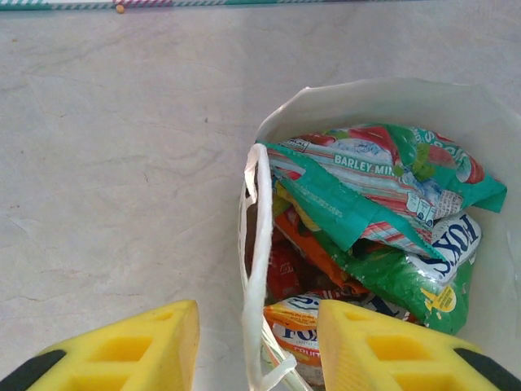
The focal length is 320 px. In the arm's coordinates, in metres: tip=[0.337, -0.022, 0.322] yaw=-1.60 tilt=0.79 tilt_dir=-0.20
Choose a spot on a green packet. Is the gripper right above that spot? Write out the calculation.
Green packet: pixel (407, 281)
Going straight down, the gripper lands at: (213, 307)
Gap right in the image ≈ 0.098 m
Gap up in the image ≈ 0.015 m
Image right, in the arm's axes = (cos(yaw), sin(yaw)) = (cos(-1.60), sin(-1.60)) = (-0.029, -1.000)
Image up, in the arm's axes = (-sin(yaw), cos(yaw)) = (1.000, -0.029)
Move = gap right * image right + gap up * image up = 0.098 * (-0.029, -1.000) + 0.015 * (1.000, -0.029) = (0.012, -0.098) m
Goal = tip + move = (0.337, -0.022) + (0.012, -0.098) = (0.349, -0.120) m
Length of the move = sqrt(0.012^2 + (-0.098)^2) = 0.099 m
Lined up (within 0.02 m)? 0.099 >= 0.02, so no
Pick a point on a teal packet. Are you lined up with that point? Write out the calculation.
Teal packet: pixel (358, 187)
Going straight down, the gripper lands at: (213, 307)
Gap right in the image ≈ 0.068 m
Gap up in the image ≈ 0.065 m
Image right, in the arm's axes = (cos(yaw), sin(yaw)) = (cos(-1.60), sin(-1.60)) = (-0.029, -1.000)
Image up, in the arm's axes = (-sin(yaw), cos(yaw)) = (1.000, -0.029)
Move = gap right * image right + gap up * image up = 0.068 * (-0.029, -1.000) + 0.065 * (1.000, -0.029) = (0.063, -0.070) m
Goal = tip + move = (0.337, -0.022) + (0.063, -0.070) = (0.400, -0.092) m
Length of the move = sqrt(0.063^2 + (-0.070)^2) = 0.094 m
Lined up (within 0.02 m)? 0.094 >= 0.02, so no
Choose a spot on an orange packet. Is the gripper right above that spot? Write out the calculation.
Orange packet: pixel (295, 330)
Going straight down, the gripper lands at: (213, 307)
Gap right in the image ≈ 0.038 m
Gap up in the image ≈ -0.011 m
Image right, in the arm's axes = (cos(yaw), sin(yaw)) = (cos(-1.60), sin(-1.60)) = (-0.029, -1.000)
Image up, in the arm's axes = (-sin(yaw), cos(yaw)) = (1.000, -0.029)
Move = gap right * image right + gap up * image up = 0.038 * (-0.029, -1.000) + (-0.011) * (1.000, -0.029) = (-0.012, -0.038) m
Goal = tip + move = (0.337, -0.022) + (-0.012, -0.038) = (0.325, -0.060) m
Length of the move = sqrt((-0.012)^2 + (-0.038)^2) = 0.040 m
Lined up (within 0.02 m)? 0.040 >= 0.02, so no
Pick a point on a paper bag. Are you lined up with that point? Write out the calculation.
Paper bag: pixel (366, 89)
Going straight down, the gripper lands at: (213, 307)
Gap right in the image ≈ 0.078 m
Gap up in the image ≈ 0.127 m
Image right, in the arm's axes = (cos(yaw), sin(yaw)) = (cos(-1.60), sin(-1.60)) = (-0.029, -1.000)
Image up, in the arm's axes = (-sin(yaw), cos(yaw)) = (1.000, -0.029)
Move = gap right * image right + gap up * image up = 0.078 * (-0.029, -1.000) + 0.127 * (1.000, -0.029) = (0.125, -0.082) m
Goal = tip + move = (0.337, -0.022) + (0.125, -0.082) = (0.462, -0.104) m
Length of the move = sqrt(0.125^2 + (-0.082)^2) = 0.149 m
Lined up (within 0.02 m)? 0.149 >= 0.02, so no
